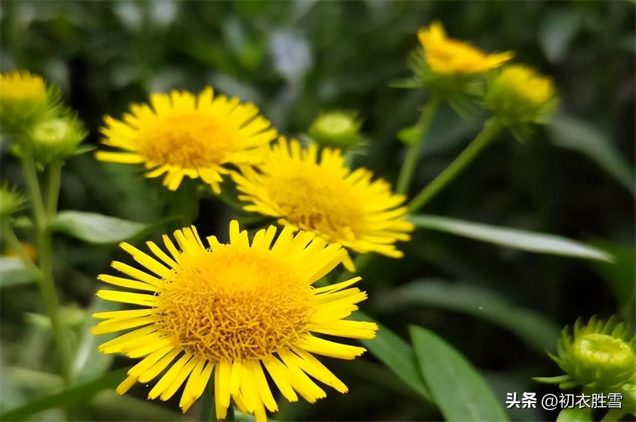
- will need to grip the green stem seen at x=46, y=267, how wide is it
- Best guess: 0.002 m.
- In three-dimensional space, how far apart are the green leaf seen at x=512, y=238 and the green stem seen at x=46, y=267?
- Looks like 0.093 m.
